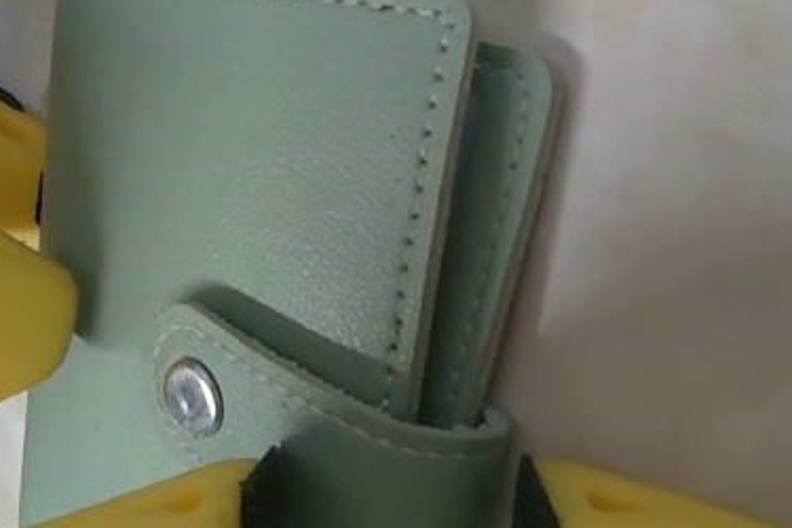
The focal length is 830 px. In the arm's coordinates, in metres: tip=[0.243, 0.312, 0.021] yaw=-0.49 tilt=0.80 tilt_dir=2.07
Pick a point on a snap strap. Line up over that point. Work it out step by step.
Snap strap: pixel (381, 484)
Spot straight below the gripper: (396, 500)
Offset right in the image ≈ 0.003 m
Offset up in the image ≈ 0.004 m
Image right, in the arm's axes = (cos(yaw), sin(yaw)) = (cos(-0.49), sin(-0.49)) = (0.882, -0.471)
Image up, in the arm's axes = (-sin(yaw), cos(yaw)) = (0.471, 0.882)
Move = offset right × image right + offset up × image up = 0.003 × (0.882, -0.471) + 0.004 × (0.471, 0.882) = (0.005, 0.002) m
New position = tip + move = (0.243, 0.312) + (0.005, 0.002) = (0.248, 0.314) m
Distance to move = √(0.005² + 0.002²) = 0.005 m
Lined up before moving (within 0.02 m)? 0.005 < 0.02, so yes
